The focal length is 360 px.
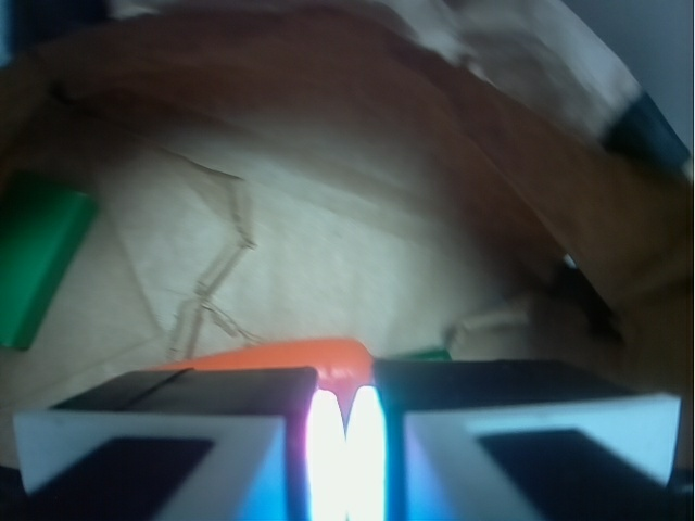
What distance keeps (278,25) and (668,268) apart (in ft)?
0.428

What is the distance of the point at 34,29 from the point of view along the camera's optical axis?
65mm

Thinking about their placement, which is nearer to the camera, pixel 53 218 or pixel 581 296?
pixel 53 218

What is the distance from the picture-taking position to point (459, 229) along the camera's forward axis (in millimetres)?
167

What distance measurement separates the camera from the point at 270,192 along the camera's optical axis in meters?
0.158

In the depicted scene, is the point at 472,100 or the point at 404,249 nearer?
the point at 472,100

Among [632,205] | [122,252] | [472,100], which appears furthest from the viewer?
[122,252]

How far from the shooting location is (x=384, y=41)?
4.24 inches

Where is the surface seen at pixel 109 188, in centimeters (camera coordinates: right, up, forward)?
(-9.2, 3.2, 14.5)

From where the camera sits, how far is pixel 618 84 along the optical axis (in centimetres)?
7.4

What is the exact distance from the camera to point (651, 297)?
0.096 metres

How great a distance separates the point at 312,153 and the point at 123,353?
11.2cm

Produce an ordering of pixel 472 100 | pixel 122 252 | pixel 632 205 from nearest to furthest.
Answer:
pixel 632 205
pixel 472 100
pixel 122 252

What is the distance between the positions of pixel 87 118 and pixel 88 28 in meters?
0.087

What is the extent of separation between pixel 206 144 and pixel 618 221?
0.499ft

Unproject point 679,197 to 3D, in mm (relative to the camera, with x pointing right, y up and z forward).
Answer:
(80, 16, 73)

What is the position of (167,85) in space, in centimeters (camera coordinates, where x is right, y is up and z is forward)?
(-6.6, 7.4, 14.1)

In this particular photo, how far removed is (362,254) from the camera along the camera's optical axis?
0.160m

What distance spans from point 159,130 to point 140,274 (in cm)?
6.3

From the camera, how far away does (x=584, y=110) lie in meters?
0.080

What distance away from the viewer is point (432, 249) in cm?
16.6

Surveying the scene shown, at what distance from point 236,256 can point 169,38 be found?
0.081 metres

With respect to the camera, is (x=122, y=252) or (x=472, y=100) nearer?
(x=472, y=100)
